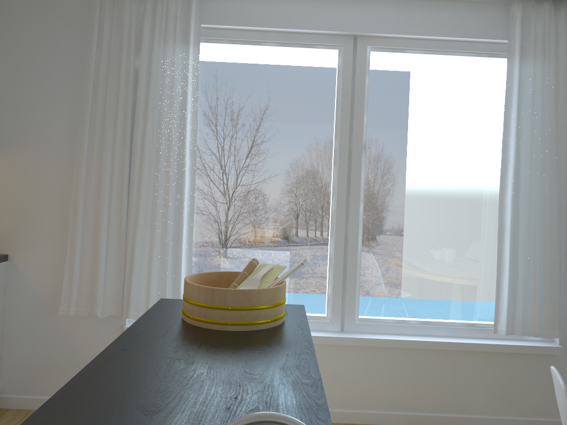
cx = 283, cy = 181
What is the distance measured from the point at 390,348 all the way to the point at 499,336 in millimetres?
726

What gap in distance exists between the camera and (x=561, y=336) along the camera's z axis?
296 cm

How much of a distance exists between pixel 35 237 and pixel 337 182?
1.94 metres

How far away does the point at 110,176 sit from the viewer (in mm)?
3022

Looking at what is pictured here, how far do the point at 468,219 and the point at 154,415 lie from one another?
8.73 feet

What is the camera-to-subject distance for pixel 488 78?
3.22 m

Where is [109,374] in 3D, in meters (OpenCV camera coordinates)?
(-0.43, 0.47, 1.20)

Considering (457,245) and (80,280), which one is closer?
(80,280)

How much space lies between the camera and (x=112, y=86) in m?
3.04

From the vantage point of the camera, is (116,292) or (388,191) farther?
(388,191)

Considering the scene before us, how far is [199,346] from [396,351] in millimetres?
1982

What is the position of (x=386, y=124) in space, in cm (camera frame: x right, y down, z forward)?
(67, -37, 321)

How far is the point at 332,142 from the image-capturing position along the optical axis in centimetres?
320

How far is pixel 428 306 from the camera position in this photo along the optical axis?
318 centimetres

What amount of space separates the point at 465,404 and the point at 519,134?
1732mm

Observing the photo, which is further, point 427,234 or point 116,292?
point 427,234

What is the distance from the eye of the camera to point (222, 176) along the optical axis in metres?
3.19

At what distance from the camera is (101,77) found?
3043 millimetres

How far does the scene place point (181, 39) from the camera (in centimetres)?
308

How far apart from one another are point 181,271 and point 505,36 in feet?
8.28

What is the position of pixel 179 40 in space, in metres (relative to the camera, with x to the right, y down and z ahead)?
(-0.65, -0.88, 3.06)
